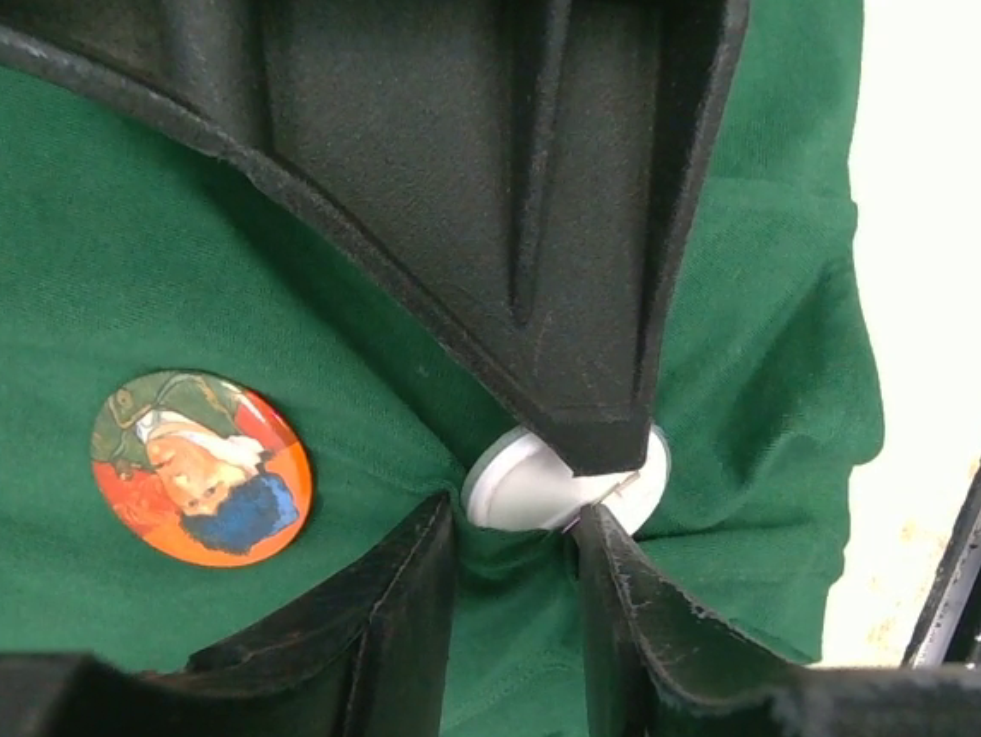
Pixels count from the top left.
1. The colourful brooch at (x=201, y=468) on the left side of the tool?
yep
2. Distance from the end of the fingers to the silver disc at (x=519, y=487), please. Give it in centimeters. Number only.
0.7
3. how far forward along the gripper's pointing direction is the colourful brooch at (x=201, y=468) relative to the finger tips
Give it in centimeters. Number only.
1.0
